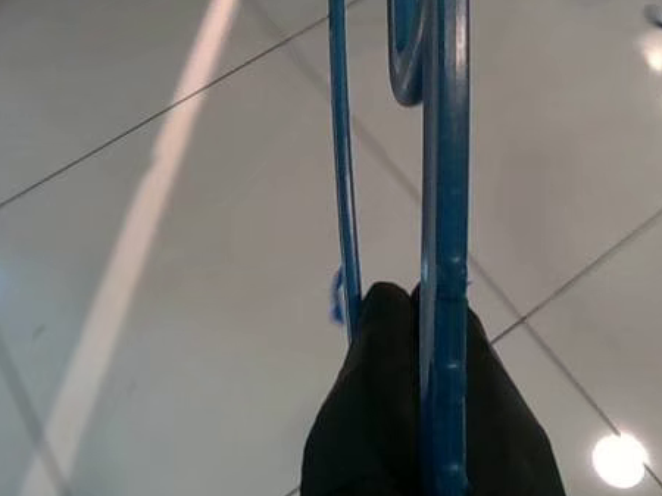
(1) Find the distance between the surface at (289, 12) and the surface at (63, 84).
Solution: 0.343 m.
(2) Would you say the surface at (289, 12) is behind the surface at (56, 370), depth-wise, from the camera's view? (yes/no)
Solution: Yes.
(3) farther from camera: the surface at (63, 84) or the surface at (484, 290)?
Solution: The surface at (63, 84).
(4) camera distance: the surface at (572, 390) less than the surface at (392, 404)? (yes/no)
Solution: No.
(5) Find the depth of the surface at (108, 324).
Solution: 0.744 m.
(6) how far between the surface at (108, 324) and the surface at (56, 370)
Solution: 0.076 m.
